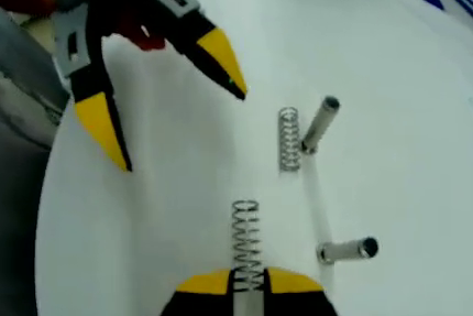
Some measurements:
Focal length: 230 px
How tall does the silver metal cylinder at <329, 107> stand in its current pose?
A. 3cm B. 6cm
B. 6cm
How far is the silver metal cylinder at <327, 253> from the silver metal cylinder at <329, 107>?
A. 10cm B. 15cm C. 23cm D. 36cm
A. 10cm
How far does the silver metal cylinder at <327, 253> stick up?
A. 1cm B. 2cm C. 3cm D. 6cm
D. 6cm
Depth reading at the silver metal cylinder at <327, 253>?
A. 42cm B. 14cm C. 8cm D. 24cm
B. 14cm
